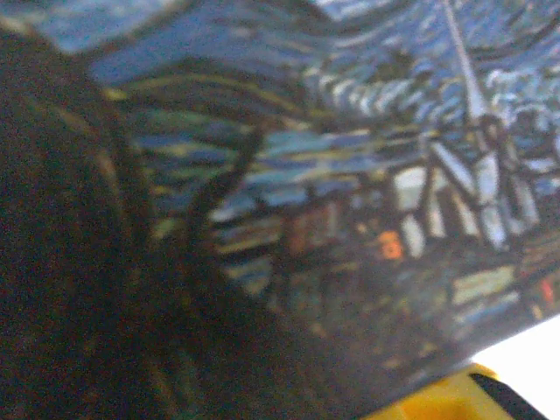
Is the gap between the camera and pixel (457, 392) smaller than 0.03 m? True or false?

false

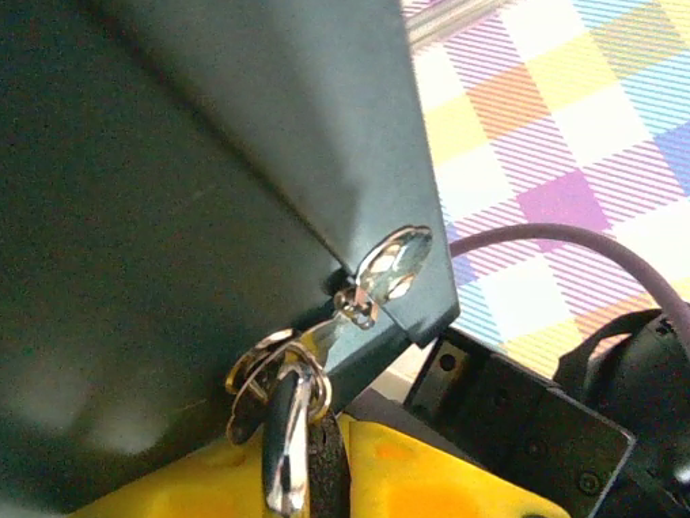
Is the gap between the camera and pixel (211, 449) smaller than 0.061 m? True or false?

false

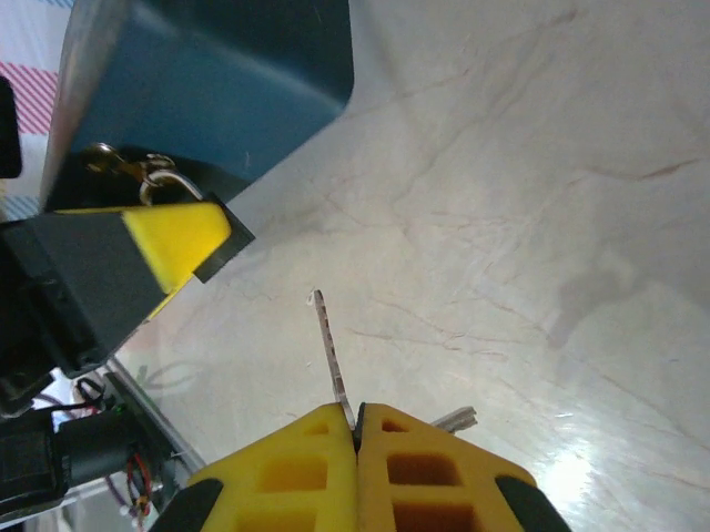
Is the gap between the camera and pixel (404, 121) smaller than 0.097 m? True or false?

false

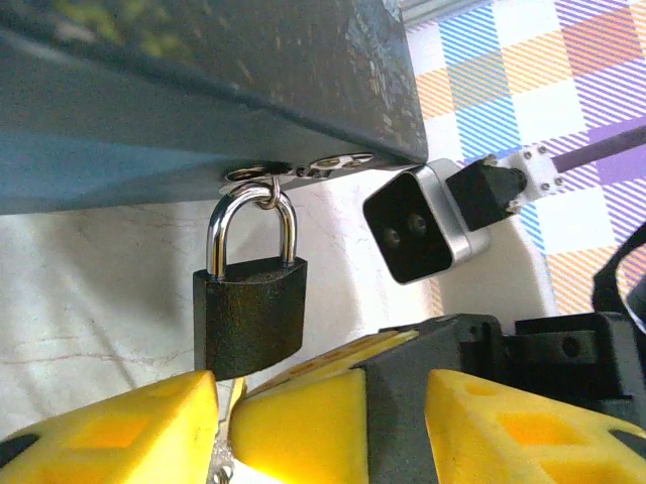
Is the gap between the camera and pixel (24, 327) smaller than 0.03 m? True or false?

false

